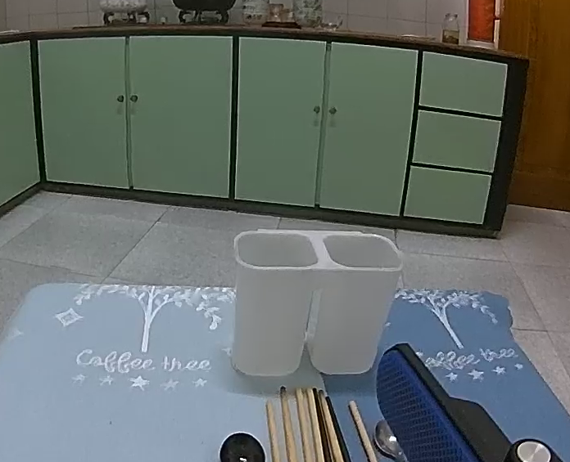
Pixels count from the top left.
Question: What's the z-distance of the white two-compartment holder near (326, 312) from the camera?
(1) 45 centimetres
(2) 25 centimetres
Answer: (1)

Question: What's the z-distance of the spot at pixel (119, 167) from the camera?
(1) 555 centimetres
(2) 135 centimetres
(3) 216 centimetres
(4) 346 centimetres
Answer: (3)

Question: What's the z-distance of the spot at pixel (85, 119) from the camera?
(1) 209 centimetres
(2) 755 centimetres
(3) 397 centimetres
Answer: (1)

